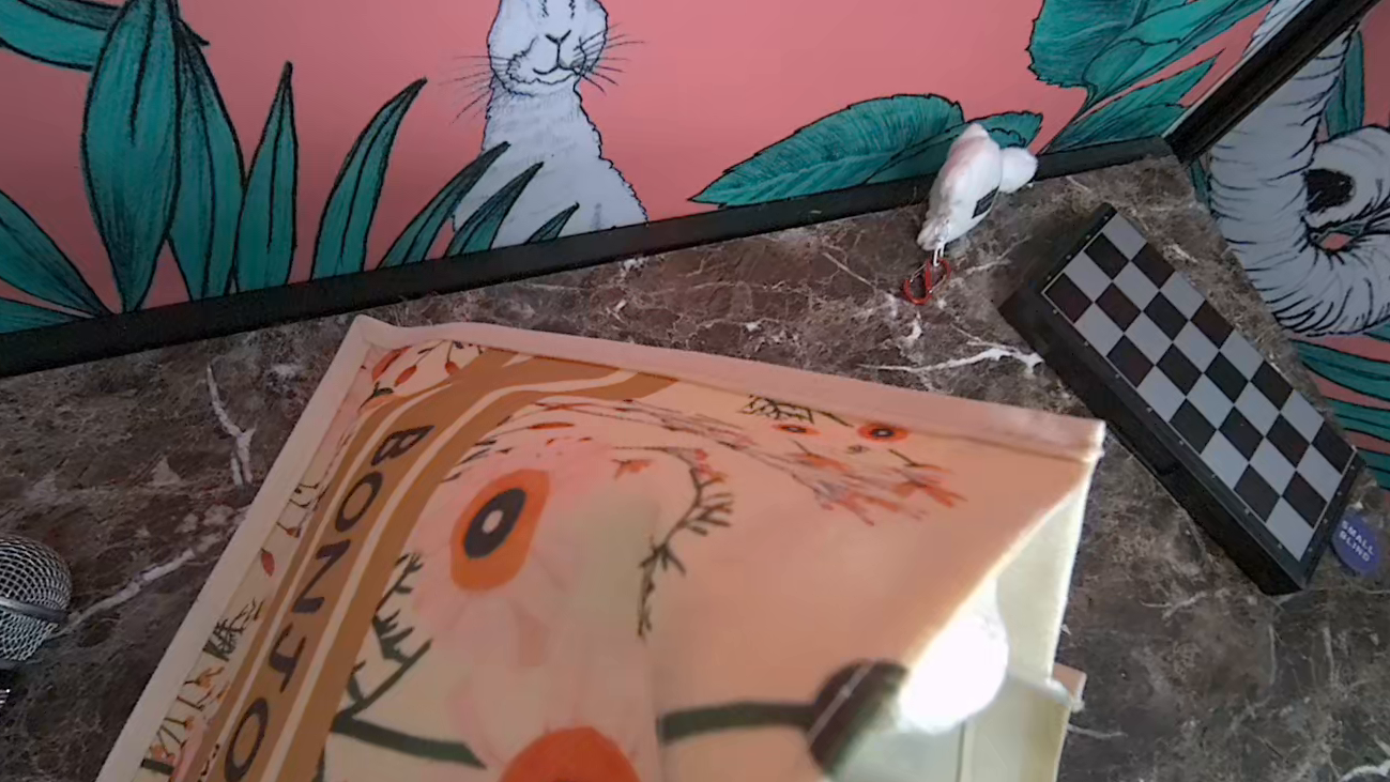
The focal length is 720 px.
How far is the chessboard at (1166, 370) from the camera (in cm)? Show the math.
True size ≈ 27.9 cm
Edges: (1059, 259), (1328, 539)
Apparent size = √((1328 − 1059)² + (539 − 259)²) = 388 px
Depth = focal length × true size ÷ apparent size = 720 × 27.9 ÷ 388 = 51.8 cm
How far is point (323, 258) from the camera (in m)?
0.451
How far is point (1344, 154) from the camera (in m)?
0.634
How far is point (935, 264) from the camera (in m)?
0.565
